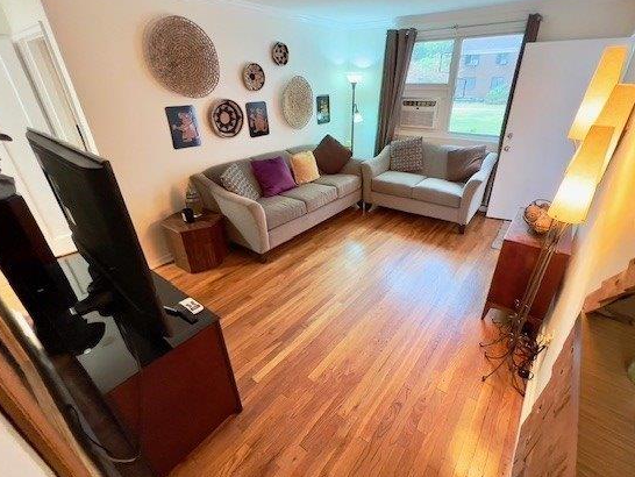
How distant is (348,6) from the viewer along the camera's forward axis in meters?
3.05

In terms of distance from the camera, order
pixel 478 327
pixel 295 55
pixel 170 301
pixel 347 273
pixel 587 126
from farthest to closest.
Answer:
1. pixel 295 55
2. pixel 347 273
3. pixel 478 327
4. pixel 587 126
5. pixel 170 301

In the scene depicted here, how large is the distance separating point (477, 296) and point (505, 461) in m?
1.19

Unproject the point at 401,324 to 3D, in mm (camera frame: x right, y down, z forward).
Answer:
(597, 597, 2021)

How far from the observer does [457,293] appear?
228cm

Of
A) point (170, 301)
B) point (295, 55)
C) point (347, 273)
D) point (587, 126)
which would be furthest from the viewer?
point (295, 55)

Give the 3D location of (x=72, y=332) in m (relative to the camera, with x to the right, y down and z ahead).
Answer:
(-0.91, 0.35, 1.17)

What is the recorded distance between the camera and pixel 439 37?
11.3 ft

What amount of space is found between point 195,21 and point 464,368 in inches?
134

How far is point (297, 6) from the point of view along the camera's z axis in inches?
120

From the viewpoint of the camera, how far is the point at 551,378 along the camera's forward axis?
0.90m

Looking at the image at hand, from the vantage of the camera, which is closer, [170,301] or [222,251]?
[170,301]

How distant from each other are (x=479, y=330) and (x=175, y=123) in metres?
2.97

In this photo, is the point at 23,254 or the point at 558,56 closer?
the point at 23,254

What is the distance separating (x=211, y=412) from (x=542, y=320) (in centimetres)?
193

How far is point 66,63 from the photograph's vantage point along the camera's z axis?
2128 millimetres

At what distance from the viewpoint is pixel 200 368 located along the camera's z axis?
4.02 feet

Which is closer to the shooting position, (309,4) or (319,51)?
(309,4)

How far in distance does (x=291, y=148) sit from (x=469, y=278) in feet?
8.35

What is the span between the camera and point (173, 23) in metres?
2.49

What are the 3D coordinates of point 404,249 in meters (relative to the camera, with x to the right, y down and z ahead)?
(0.89, 0.11, 2.94)

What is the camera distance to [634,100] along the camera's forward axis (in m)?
1.27

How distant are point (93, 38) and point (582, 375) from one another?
316cm
